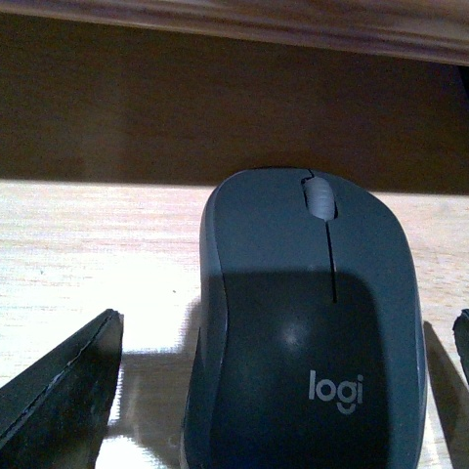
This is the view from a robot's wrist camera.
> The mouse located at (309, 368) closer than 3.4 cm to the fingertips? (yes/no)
yes
